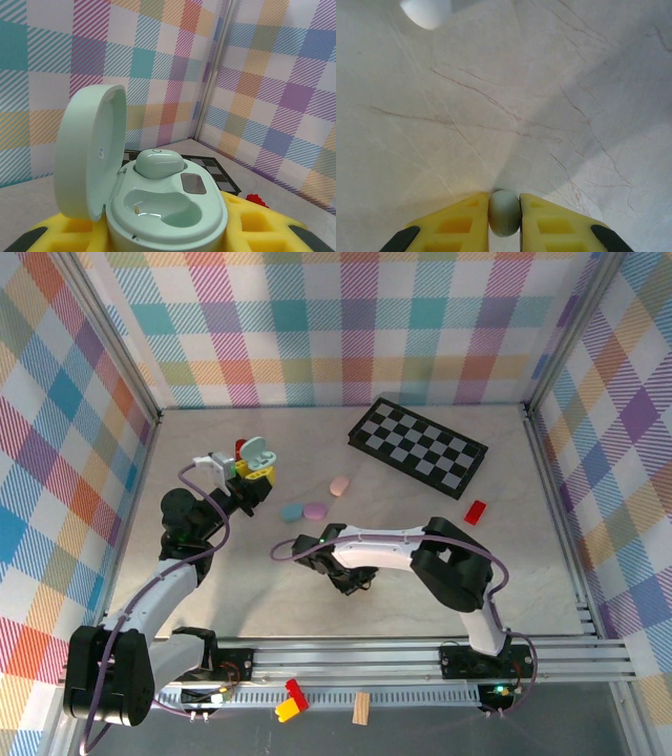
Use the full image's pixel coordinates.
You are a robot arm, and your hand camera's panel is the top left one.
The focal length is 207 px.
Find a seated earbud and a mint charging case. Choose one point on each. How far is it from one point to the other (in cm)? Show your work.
Seated earbud: at (159, 162), depth ≈ 8.3 cm
Mint charging case: at (162, 210), depth ≈ 6.8 cm
Gap across the image ≈ 1.3 cm
Depth gap = 8.3 − 6.8 = 1.5 cm
Distance = √(gap across the image² + depth gap²) = √(1.3² + 1.5²) = 2.0 cm
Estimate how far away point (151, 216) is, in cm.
6.5
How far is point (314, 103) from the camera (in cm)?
68.4
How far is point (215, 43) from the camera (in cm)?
86.0
